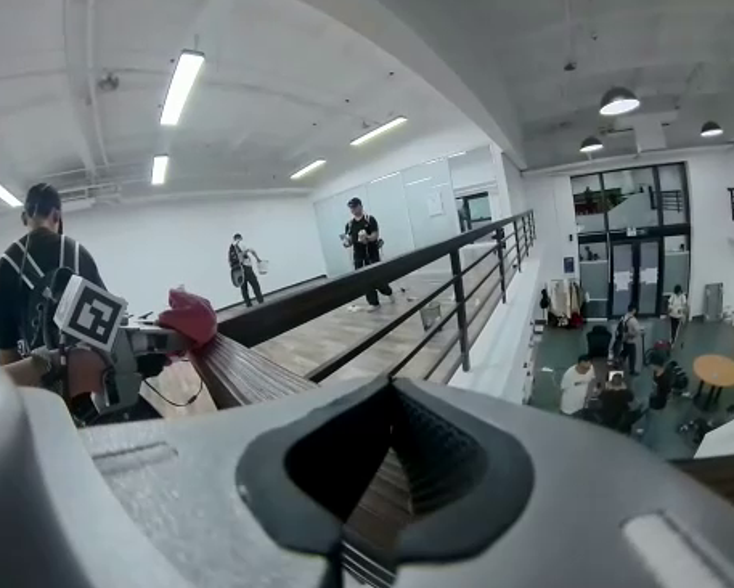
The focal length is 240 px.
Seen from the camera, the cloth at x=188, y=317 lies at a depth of 0.318 m.
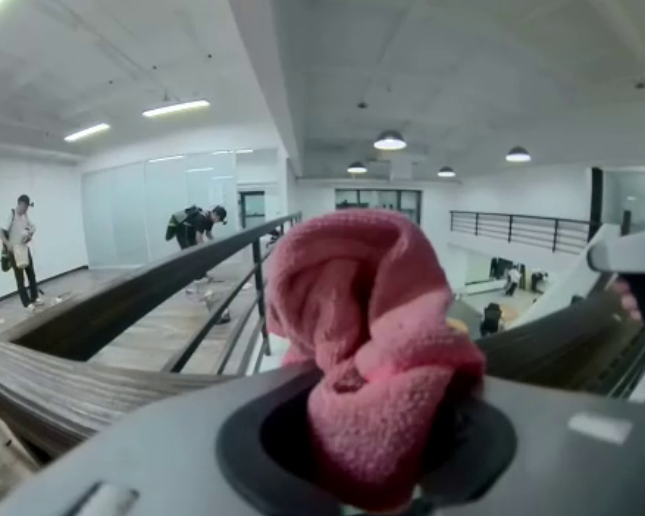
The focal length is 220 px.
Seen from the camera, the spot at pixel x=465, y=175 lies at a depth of 6.530 m.
